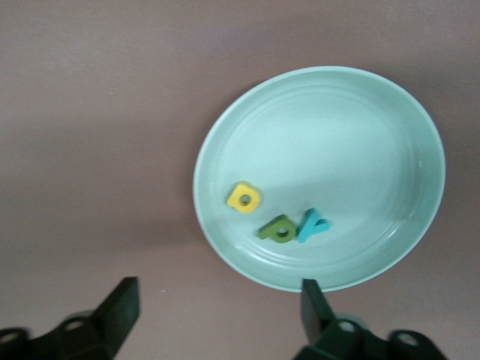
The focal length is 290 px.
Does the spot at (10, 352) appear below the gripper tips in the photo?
yes
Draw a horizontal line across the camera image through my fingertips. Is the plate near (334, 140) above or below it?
above
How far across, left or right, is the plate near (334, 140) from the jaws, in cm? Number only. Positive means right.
8.7
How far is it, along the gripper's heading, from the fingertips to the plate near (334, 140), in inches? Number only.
3.2
